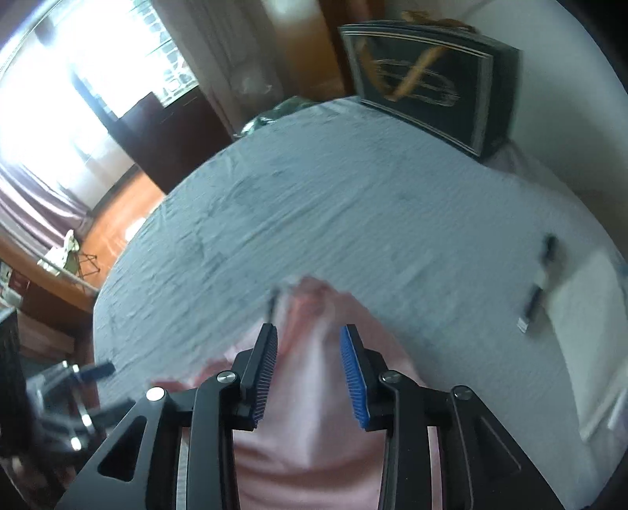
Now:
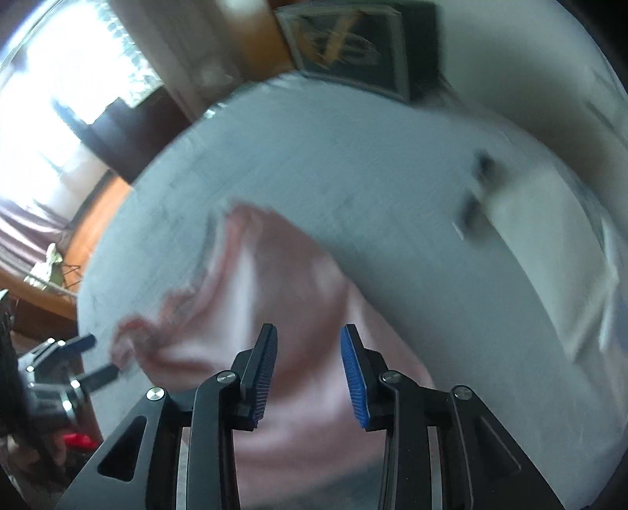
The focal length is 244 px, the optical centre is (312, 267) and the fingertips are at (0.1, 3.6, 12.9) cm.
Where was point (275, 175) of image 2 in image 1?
[336, 227]
